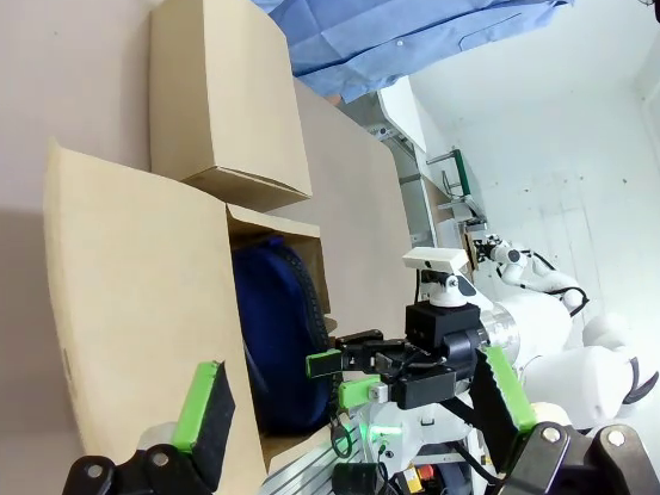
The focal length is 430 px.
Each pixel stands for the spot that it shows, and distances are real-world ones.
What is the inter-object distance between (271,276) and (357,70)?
549 mm

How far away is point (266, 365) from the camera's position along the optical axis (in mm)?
441

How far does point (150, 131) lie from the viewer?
1.337ft

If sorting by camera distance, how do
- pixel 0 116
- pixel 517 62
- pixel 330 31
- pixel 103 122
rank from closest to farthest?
pixel 0 116
pixel 103 122
pixel 330 31
pixel 517 62

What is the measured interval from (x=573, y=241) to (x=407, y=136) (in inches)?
86.42

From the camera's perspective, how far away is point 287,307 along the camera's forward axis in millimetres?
447

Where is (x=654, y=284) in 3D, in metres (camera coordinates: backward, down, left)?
(-2.721, 0.278, -2.552)

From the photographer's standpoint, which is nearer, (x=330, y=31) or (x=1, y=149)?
(x=1, y=149)

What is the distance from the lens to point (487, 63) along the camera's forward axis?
2.802 m

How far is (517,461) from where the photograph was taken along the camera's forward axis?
0.259ft

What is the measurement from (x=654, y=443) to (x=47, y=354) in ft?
12.836

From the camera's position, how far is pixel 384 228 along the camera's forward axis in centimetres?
103.4

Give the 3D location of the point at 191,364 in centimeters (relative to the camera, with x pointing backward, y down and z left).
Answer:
(-27.9, 8.0, 9.5)

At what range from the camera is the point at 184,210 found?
0.310 meters

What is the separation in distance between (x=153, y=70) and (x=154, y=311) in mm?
292

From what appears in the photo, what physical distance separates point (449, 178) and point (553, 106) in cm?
150.8

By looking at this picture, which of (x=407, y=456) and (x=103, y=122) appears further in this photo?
(x=407, y=456)

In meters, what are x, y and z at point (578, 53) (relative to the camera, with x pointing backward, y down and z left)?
(-2.620, -1.454, -1.840)

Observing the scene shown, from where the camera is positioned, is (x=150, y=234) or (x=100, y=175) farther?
(x=150, y=234)

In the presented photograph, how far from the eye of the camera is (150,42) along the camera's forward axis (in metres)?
0.421

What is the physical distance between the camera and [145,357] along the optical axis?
23.5 centimetres

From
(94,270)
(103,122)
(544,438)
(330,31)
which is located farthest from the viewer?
(330,31)

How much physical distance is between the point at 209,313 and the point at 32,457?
181 mm
